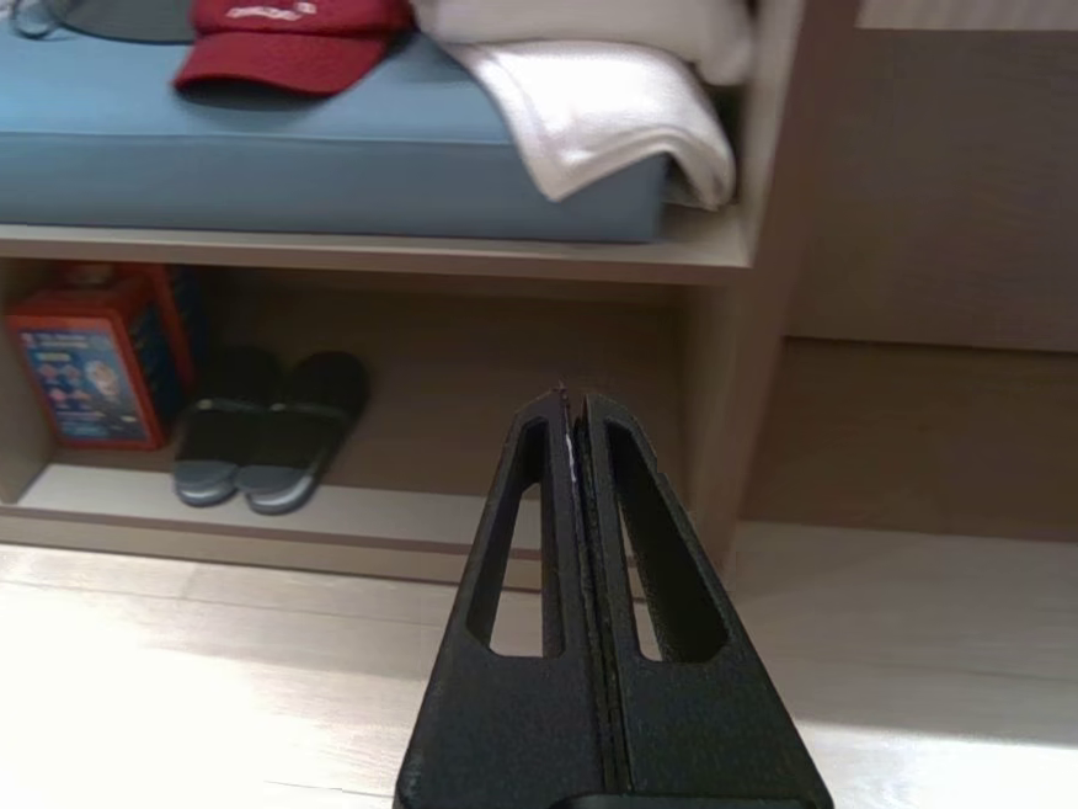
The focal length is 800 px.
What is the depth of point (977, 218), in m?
1.09
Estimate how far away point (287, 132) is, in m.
0.62
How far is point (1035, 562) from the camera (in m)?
0.93
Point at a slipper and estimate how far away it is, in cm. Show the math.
Position in the image: (310, 420)
Edge pixels: (269, 414), (337, 452)
Size in pixels = √((337 − 269)² + (452 − 414)²) = 78 px
Actual size ≈ 10.0 cm
Distance from the camera = focal length × actual size ÷ size in pixels = 800 × 10.0 ÷ 78 = 102.6 cm
